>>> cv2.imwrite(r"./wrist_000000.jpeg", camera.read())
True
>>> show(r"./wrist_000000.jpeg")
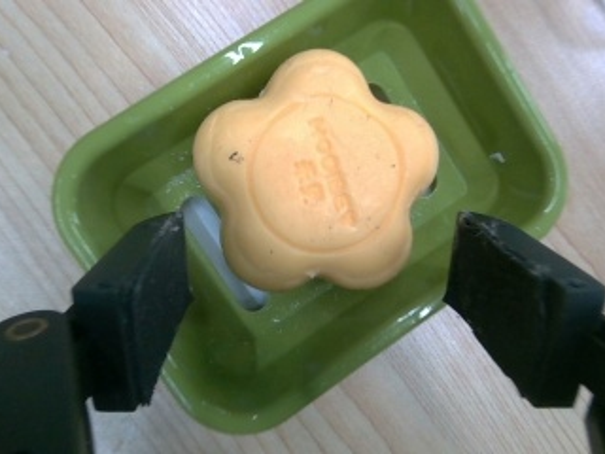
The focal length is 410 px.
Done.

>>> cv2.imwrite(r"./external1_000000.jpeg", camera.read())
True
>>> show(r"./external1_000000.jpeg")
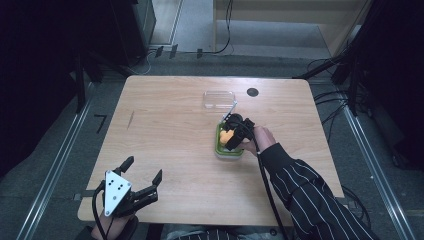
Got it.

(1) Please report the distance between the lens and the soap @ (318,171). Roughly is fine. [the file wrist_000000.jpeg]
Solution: 93 millimeters.
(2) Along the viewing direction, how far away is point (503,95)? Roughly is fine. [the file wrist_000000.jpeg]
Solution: 108 millimeters.
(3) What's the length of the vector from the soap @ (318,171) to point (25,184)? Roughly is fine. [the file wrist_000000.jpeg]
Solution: 102 millimeters.
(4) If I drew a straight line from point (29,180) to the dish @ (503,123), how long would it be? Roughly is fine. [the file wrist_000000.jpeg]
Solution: 146 millimeters.
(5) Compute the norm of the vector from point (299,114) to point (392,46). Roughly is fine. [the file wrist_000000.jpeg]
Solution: 58 millimeters.
